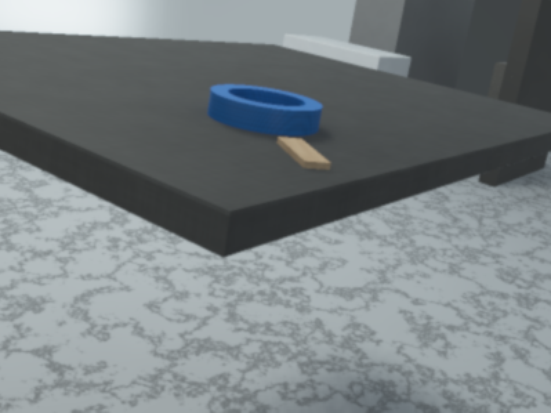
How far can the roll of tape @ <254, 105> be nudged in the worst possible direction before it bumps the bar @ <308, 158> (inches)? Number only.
1.2

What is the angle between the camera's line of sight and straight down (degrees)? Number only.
71

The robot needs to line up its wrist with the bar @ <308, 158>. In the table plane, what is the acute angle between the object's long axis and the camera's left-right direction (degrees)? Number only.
73

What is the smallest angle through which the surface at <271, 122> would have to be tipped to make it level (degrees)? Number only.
90

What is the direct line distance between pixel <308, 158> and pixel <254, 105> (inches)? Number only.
4.0

